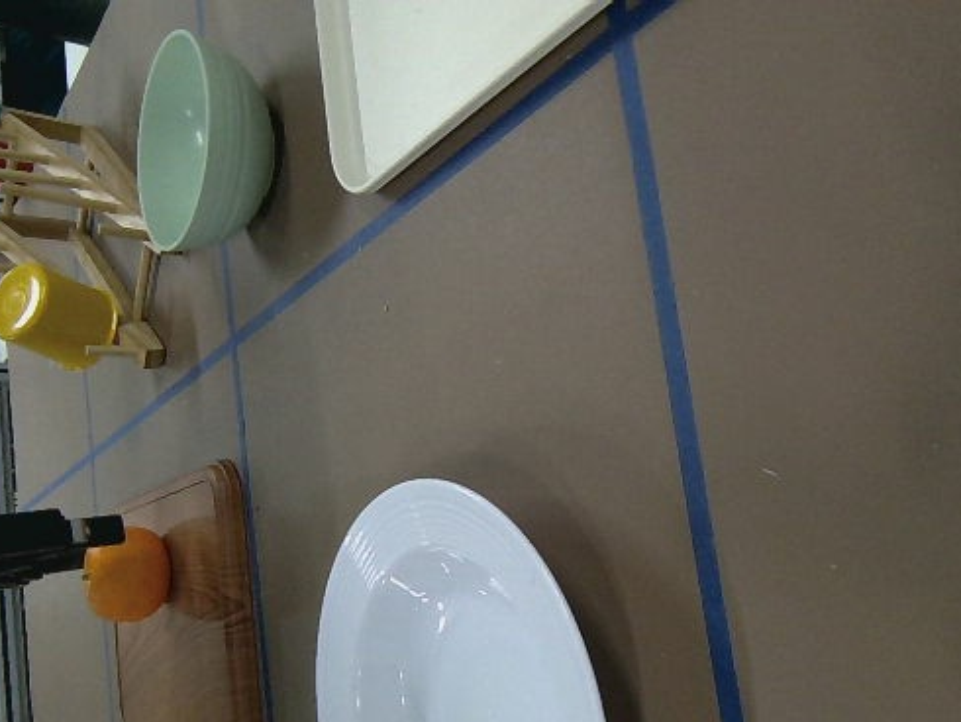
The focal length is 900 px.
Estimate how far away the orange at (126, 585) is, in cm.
70.4
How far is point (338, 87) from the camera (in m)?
0.498
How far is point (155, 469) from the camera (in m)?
0.793
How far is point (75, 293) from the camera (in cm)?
74.5
